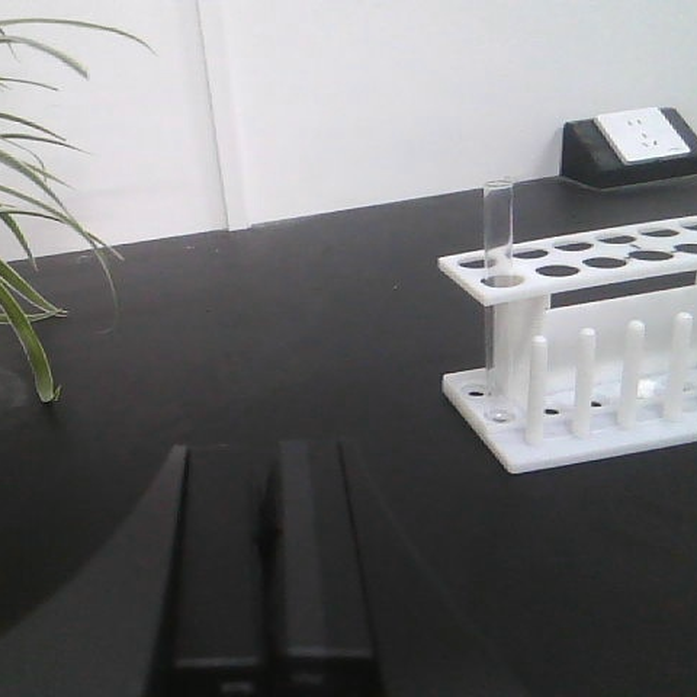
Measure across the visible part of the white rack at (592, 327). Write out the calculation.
Physical size: about 14.0 cm
Edge pixels: (577, 234), (614, 455)
Apparent size = sqrt((614 - 577)^2 + (455 - 234)^2) = 224 px
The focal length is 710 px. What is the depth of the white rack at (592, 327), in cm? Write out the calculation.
Depth = focal length * physical size / apparent size = 710 * 14.0 / 224 = 44.4 cm
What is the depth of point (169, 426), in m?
0.482
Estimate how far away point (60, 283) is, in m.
0.774
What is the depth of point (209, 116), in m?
0.849
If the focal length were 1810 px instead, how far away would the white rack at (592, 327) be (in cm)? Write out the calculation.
Depth = focal length * physical size / apparent size = 1810 * 14.0 / 224 = 113.1 cm
